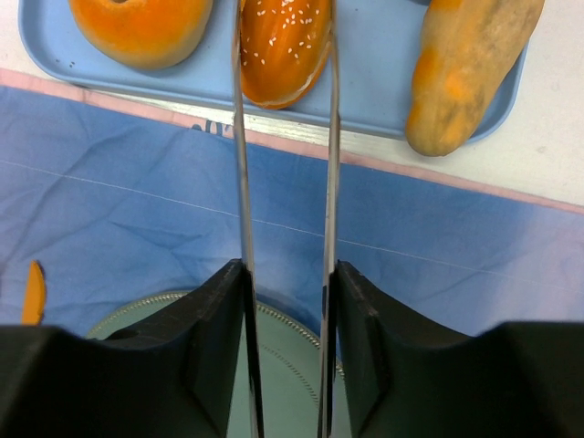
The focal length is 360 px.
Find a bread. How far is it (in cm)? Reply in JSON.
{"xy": [144, 34], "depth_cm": 19.4}
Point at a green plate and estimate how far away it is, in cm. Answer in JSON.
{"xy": [288, 346], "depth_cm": 23.1}
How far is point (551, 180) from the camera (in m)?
0.226
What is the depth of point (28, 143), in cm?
23.8
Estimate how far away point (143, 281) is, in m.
0.243
